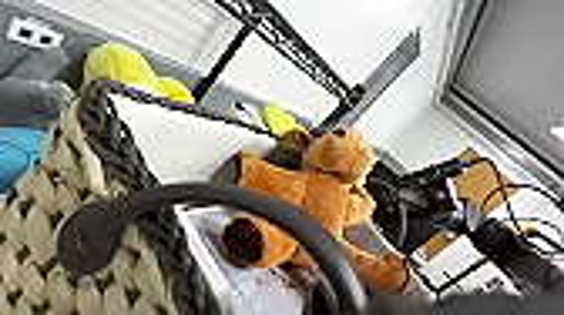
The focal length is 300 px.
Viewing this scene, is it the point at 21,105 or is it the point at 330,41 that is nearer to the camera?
the point at 21,105

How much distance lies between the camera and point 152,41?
0.605m

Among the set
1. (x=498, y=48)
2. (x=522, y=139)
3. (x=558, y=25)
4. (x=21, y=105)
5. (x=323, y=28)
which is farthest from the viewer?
(x=522, y=139)

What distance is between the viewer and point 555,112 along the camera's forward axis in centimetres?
227.9

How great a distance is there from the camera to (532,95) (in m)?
2.346

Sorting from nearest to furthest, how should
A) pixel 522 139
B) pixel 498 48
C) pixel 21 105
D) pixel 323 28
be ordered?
1. pixel 21 105
2. pixel 323 28
3. pixel 498 48
4. pixel 522 139

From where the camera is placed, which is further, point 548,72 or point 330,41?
point 548,72

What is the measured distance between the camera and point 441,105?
11.258 ft

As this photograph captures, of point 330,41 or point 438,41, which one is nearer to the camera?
point 330,41

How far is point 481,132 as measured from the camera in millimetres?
3323

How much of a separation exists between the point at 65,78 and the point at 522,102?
3.231 metres

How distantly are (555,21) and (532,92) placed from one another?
90.3 centimetres

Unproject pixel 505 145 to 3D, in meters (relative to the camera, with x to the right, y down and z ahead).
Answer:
(2.456, -0.218, 3.229)

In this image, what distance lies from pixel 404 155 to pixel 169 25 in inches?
131.56

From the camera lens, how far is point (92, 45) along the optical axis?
0.521 m

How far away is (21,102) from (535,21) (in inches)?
92.04

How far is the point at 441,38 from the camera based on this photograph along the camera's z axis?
169.6cm

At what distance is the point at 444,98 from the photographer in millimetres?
3441

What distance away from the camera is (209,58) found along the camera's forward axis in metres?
0.732

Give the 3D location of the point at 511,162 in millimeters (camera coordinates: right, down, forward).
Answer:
(2527, -37, 3226)

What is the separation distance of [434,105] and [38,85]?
374.8 cm

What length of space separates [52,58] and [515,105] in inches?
133.49

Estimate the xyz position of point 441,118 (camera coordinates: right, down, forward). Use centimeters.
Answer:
(186.5, -53.7, 341.8)
